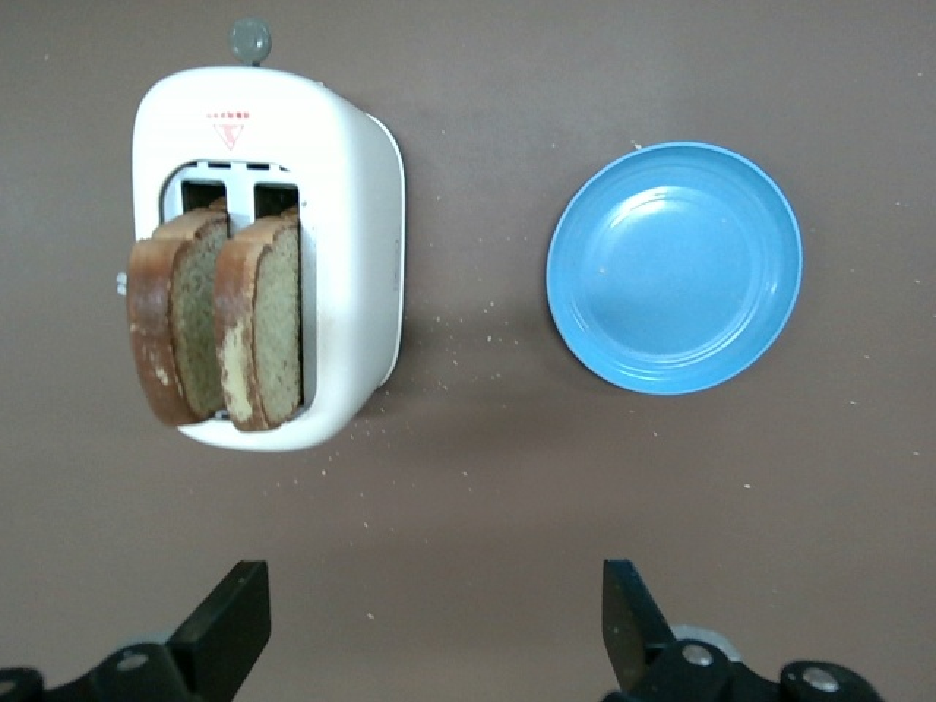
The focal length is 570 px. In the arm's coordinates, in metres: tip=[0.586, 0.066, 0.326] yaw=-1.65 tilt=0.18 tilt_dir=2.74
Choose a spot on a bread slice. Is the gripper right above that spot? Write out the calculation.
Bread slice: pixel (170, 274)
Where the gripper would land: (483, 328)
Offset right in the image ≈ -0.131 m
Offset up in the image ≈ 0.076 m
Image right, in the arm's axes = (cos(yaw), sin(yaw)) = (cos(-1.65), sin(-1.65)) = (-0.079, -0.997)
Image up, in the arm's axes = (-sin(yaw), cos(yaw)) = (0.997, -0.079)
Move = offset right * image right + offset up * image up = -0.131 * (-0.079, -0.997) + 0.076 * (0.997, -0.079) = (0.086, 0.125) m
Goal = tip + move = (0.586, 0.066) + (0.086, 0.125) = (0.672, 0.191) m
Length of the move = sqrt(0.086^2 + 0.125^2) = 0.152 m
Lined up (within 0.02 m)? 0.152 >= 0.02, so no
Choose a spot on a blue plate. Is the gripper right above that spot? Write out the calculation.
Blue plate: pixel (674, 266)
Where the gripper would land: (483, 328)
Offset right in the image ≈ 0.157 m
Offset up in the image ≈ 0.052 m
Image right, in the arm's axes = (cos(yaw), sin(yaw)) = (cos(-1.65), sin(-1.65)) = (-0.079, -0.997)
Image up, in the arm's axes = (-sin(yaw), cos(yaw)) = (0.997, -0.079)
Move = offset right * image right + offset up * image up = 0.157 * (-0.079, -0.997) + 0.052 * (0.997, -0.079) = (0.039, -0.161) m
Goal = tip + move = (0.586, 0.066) + (0.039, -0.161) = (0.625, -0.095) m
Length of the move = sqrt(0.039^2 + (-0.161)^2) = 0.166 m
Lined up (within 0.02 m)? 0.166 >= 0.02, so no
